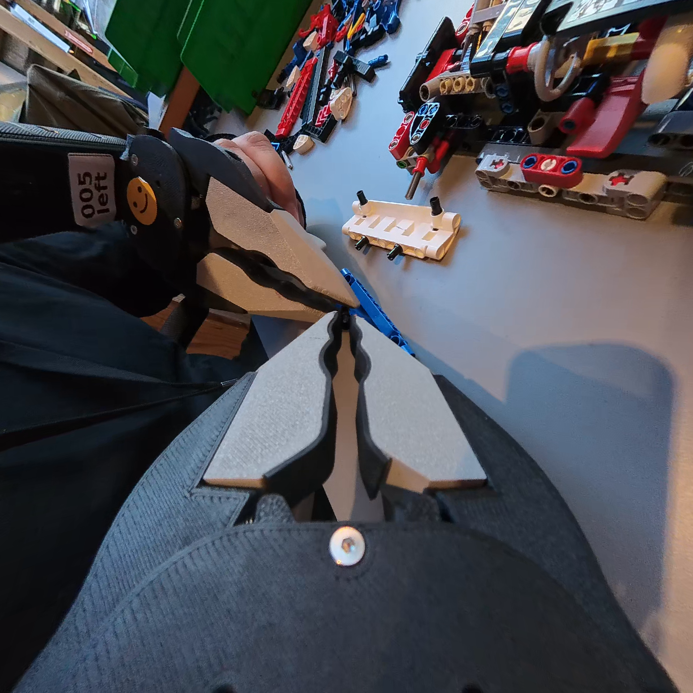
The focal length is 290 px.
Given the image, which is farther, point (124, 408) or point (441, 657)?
point (124, 408)

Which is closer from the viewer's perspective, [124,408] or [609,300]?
[609,300]

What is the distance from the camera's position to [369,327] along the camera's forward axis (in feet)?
0.399

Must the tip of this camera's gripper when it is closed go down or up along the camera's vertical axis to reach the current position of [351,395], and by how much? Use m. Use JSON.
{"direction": "down", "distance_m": 0.045}

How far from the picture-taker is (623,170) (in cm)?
10.3

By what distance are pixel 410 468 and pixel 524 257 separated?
118 mm

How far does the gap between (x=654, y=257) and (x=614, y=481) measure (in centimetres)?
8.0

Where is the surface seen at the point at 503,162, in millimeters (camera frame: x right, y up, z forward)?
(72, 85, 134)

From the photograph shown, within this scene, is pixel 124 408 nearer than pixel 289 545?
No

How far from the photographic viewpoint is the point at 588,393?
4.24 inches

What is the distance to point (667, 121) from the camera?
3.96 inches

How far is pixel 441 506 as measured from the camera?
60mm

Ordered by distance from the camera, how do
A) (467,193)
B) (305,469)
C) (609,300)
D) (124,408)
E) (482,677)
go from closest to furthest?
1. (482,677)
2. (305,469)
3. (609,300)
4. (467,193)
5. (124,408)

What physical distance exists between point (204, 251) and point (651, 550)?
0.793ft

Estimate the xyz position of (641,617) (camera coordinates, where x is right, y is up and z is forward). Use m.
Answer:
(0.088, -0.081, 0.087)

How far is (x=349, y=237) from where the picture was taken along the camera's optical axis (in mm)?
224

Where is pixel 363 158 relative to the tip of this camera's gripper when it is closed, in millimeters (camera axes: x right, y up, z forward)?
(14, 138, 83)

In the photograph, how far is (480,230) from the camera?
0.499 feet

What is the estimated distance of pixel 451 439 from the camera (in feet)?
0.242

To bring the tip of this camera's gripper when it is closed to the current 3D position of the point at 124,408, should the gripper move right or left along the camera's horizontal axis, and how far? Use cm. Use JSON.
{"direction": "left", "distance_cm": 17.0}

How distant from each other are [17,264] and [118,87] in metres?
5.031

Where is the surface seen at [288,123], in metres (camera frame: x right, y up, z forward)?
(-0.067, 0.258, 0.337)

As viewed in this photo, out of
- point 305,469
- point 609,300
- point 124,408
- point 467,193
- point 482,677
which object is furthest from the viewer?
point 124,408

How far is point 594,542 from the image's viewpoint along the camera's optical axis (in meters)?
0.097

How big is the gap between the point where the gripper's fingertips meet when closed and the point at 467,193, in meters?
0.099

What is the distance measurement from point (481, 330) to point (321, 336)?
79 mm
